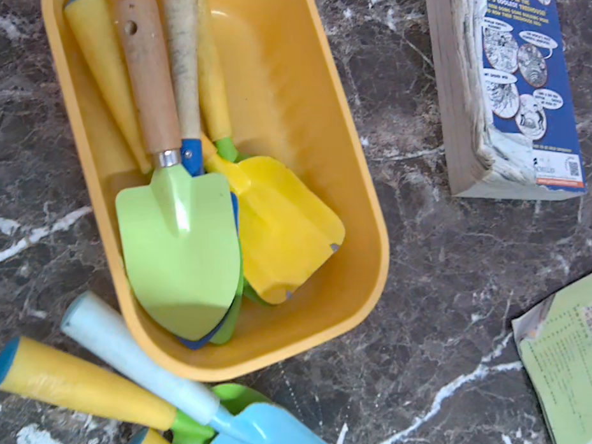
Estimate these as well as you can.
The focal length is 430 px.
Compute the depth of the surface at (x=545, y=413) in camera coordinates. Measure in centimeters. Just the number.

39.2

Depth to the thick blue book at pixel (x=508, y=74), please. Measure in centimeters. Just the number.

41.1

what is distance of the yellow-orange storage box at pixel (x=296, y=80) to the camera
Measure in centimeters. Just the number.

31.1

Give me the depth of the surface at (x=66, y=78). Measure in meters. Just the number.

0.209

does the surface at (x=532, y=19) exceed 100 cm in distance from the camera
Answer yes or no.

No.

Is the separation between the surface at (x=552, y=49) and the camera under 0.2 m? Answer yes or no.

No.

